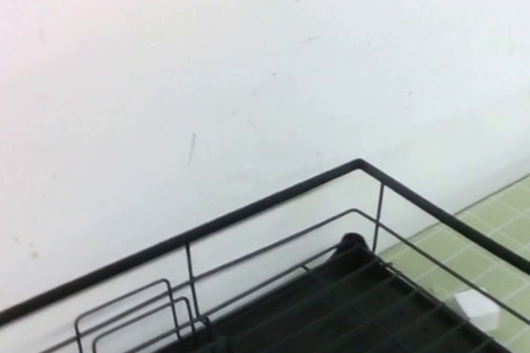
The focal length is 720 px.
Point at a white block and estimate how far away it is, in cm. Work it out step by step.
Pixel: (473, 306)
Opposite edges: (456, 294), (498, 323)
Span in the image = √((498 − 456)² + (323 − 294)²) = 51 px
Physical span ≈ 4.8 cm
Depth = focal length × physical span ÷ span in the image = 720 × 4.8 ÷ 51 = 67.8 cm
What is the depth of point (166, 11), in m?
0.527
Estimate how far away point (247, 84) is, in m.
0.609
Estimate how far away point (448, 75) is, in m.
0.777
